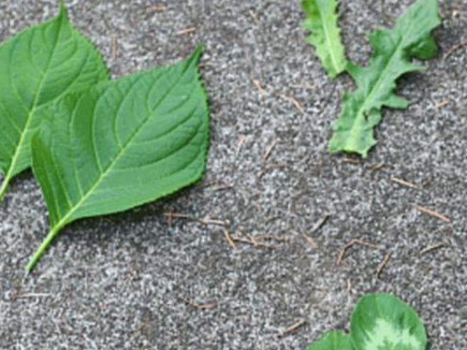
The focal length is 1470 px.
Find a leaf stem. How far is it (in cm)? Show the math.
Position in the image: (42, 249)
Opposite edges: (26, 272), (58, 226)
Size in the image = √((58 − 26)² + (272 − 226)²) = 56 px
True size ≈ 2.8 cm
Depth = focal length × true size ÷ size in the image = 1470 × 2.8 ÷ 56 = 73.5 cm
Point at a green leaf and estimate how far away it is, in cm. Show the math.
Position in the image: (121, 144)
Opposite edges: (27, 268), (203, 90)
Size in the image = √((203 − 27)² + (268 − 90)²) = 250 px
True size ≈ 12.3 cm
Depth = focal length × true size ÷ size in the image = 1470 × 12.3 ÷ 250 = 72.3 cm
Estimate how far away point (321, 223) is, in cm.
73.2
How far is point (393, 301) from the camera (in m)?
0.716
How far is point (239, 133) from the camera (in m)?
0.742
